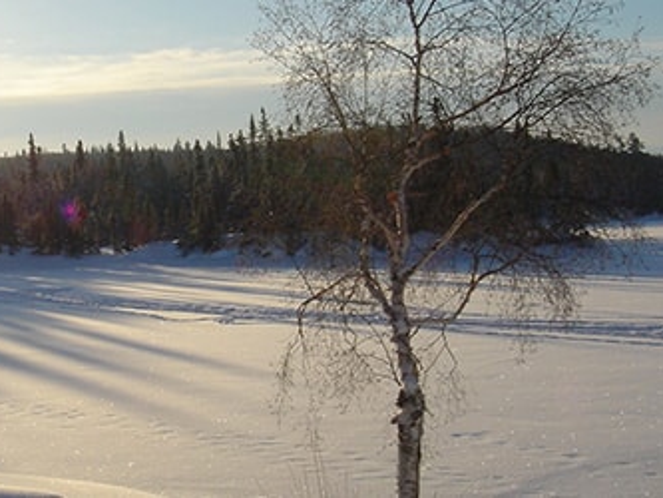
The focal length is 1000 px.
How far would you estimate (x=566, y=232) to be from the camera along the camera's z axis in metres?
8.94

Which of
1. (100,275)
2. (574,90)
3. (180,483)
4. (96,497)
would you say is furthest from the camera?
(100,275)

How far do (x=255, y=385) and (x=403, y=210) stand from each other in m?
13.3

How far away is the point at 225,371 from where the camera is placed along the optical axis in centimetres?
2398

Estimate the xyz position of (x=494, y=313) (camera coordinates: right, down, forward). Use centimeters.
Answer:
(528, 212, 3379)

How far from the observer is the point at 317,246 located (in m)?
9.38

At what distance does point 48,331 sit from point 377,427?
19770 mm

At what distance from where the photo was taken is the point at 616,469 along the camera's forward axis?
46.1 ft

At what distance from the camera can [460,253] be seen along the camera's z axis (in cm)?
1010

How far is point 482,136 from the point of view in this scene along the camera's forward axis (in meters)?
8.91

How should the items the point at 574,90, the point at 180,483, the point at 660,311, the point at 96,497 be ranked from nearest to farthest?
the point at 574,90 < the point at 96,497 < the point at 180,483 < the point at 660,311

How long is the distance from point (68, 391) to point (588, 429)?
11.1 meters

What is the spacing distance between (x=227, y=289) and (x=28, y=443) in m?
32.5

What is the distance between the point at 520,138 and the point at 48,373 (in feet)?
60.0

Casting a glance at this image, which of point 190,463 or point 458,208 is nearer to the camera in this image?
point 458,208

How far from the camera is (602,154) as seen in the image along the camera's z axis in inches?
334

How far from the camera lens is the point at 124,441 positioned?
1666 cm

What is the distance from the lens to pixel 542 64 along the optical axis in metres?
8.64

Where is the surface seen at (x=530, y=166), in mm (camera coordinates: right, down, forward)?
(1659, -697, 8744)

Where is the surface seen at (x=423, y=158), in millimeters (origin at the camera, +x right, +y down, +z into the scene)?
(805, -809, 9138)

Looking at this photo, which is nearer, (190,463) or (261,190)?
(261,190)

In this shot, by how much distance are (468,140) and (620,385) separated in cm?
1276
